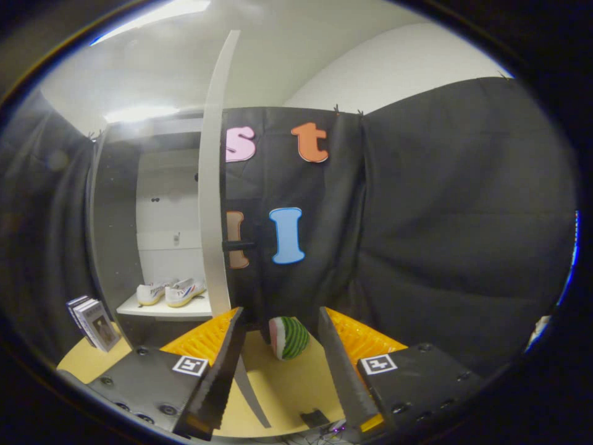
Operator: Figure out whether the spot at (181, 258) or the spot at (242, 139) is nearer the camera.
[A] the spot at (242, 139) [B] the spot at (181, 258)
Robot: B
Operator: The spot at (407, 231) from the spot at (239, 214), distance?
[A] 77 cm [B] 43 cm
Robot: A
Operator: From where this photo was taken, how far away is the spot at (268, 150)?
[A] 97 cm [B] 52 cm
Robot: A
Operator: Please determine whether the spot at (239, 214) is closer to the camera than the spot at (407, 231).
[A] Yes [B] No
Robot: B
Operator: what depth is the spot at (322, 187) at
[A] 100 cm [B] 142 cm [C] 70 cm
Robot: A
Operator: the depth at the spot at (380, 122)?
[A] 149 cm [B] 260 cm [C] 86 cm
Robot: C
